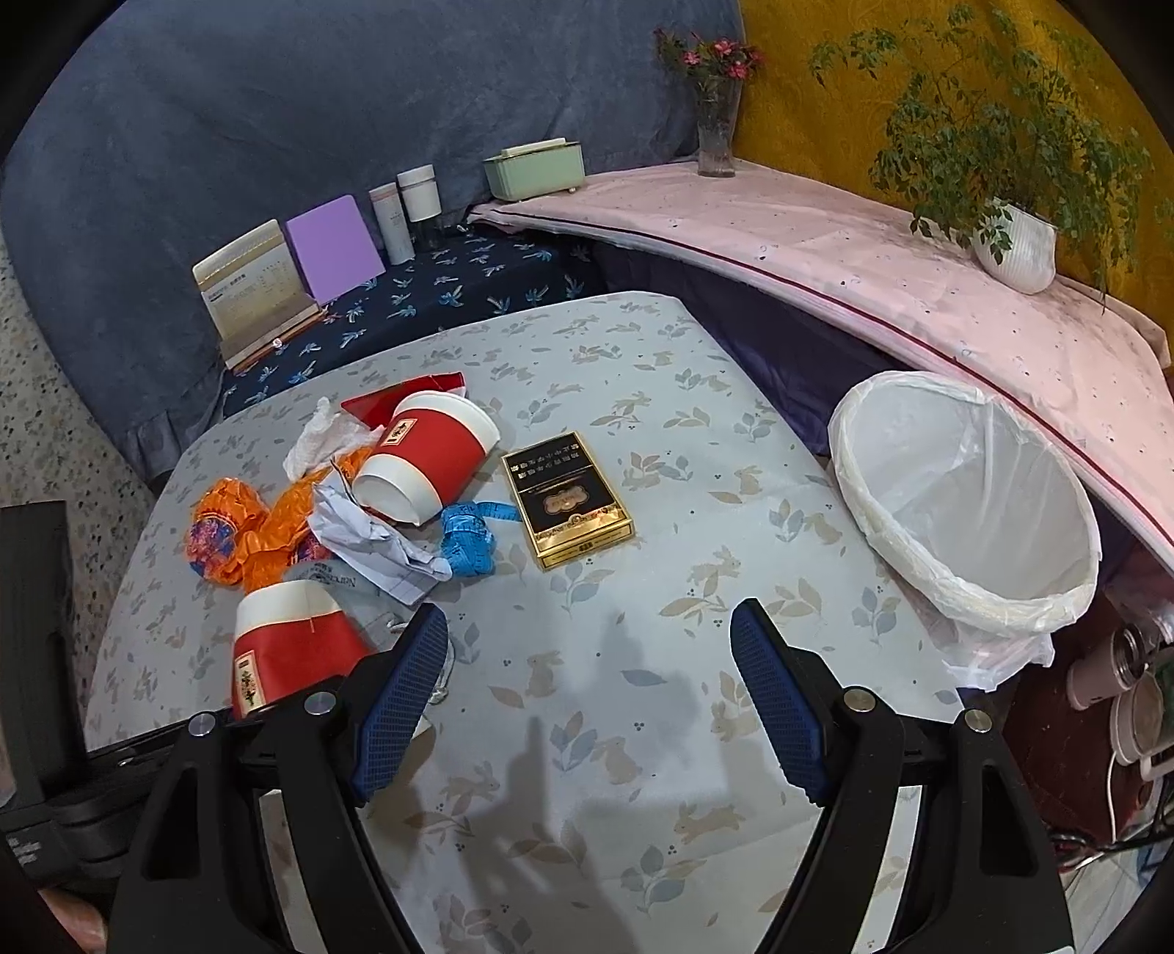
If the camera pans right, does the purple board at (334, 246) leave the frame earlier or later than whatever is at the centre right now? earlier
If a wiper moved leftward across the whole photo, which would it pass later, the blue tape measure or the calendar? the calendar
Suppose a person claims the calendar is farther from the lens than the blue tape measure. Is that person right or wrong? right
